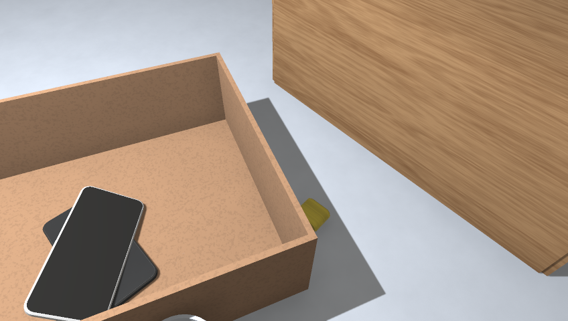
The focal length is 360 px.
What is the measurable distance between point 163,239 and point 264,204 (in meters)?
0.131

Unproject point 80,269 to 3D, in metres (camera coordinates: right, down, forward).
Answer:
(-0.213, 0.115, 0.376)

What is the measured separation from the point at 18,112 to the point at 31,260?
17.6cm

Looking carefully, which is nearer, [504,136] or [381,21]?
[504,136]

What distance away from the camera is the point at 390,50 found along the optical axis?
1.360 feet

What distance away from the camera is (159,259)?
1.374 ft

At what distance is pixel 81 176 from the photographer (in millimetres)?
494

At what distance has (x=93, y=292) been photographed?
370 millimetres

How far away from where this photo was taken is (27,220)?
0.448 m

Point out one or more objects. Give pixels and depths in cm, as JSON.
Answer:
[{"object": "charger", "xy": [315, 213], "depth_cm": 44.4}, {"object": "phone", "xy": [86, 257], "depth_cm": 38.7}]

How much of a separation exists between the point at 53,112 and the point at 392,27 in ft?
1.377

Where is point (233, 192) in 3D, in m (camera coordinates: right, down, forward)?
(-0.067, 0.043, 0.480)

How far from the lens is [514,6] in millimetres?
405

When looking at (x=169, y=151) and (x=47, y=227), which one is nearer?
(x=47, y=227)

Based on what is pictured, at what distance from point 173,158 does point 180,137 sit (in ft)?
0.135

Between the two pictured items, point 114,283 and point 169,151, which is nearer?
point 114,283

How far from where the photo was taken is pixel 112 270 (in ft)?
1.284

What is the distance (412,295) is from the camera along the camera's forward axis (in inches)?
15.73
